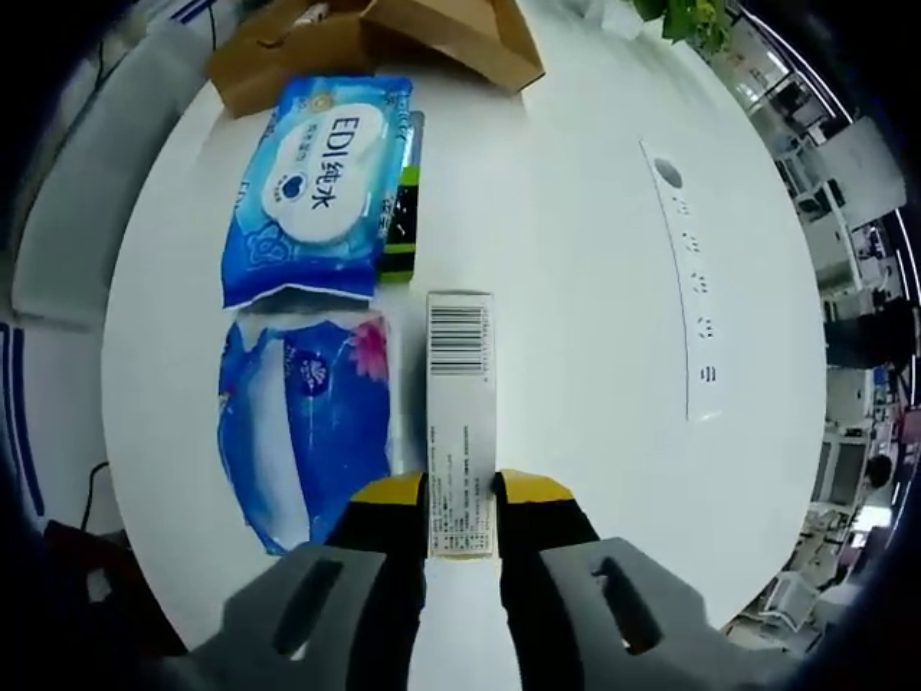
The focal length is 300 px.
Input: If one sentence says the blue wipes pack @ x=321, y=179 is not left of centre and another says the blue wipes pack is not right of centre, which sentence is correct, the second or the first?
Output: the second
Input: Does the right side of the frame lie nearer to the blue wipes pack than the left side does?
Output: no
